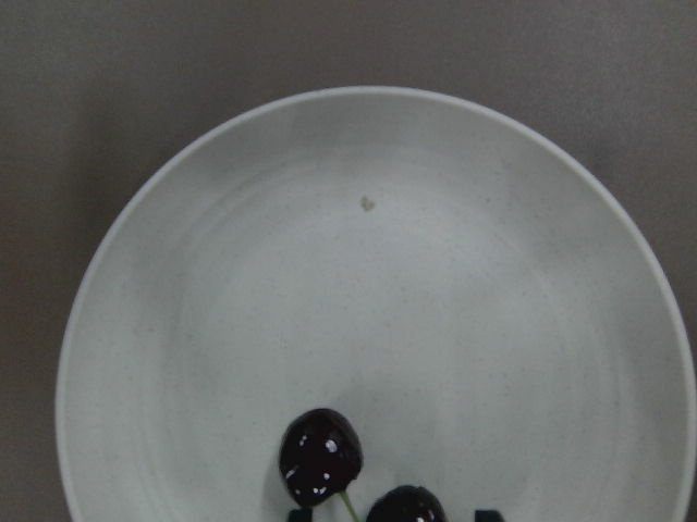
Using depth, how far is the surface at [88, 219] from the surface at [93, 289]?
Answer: Best guess: 5.1cm.
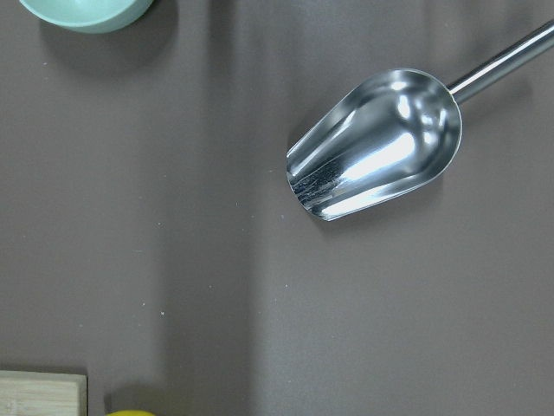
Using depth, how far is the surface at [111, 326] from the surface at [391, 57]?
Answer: Best guess: 35.4cm.
